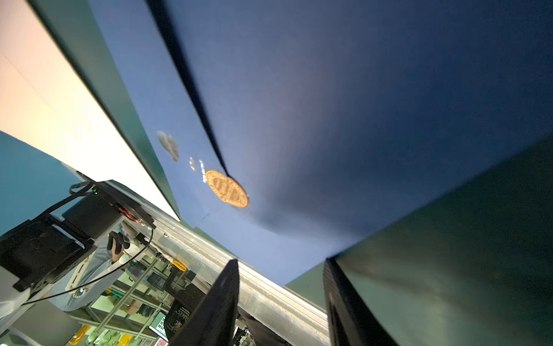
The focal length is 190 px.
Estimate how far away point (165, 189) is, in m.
0.173
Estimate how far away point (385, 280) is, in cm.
8.3
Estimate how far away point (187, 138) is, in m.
0.089
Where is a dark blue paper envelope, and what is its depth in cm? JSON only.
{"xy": [363, 102], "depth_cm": 4.2}
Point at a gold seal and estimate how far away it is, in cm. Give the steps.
Pixel: (223, 185)
Endpoints: (208, 170), (244, 207)
Span in pixels = √((244 - 208)² + (207 - 170)²) = 52 px
Physical span ≈ 2.6 cm
Distance = focal length · physical span / span in pixels = 190 · 2.6 / 52 = 9.5 cm
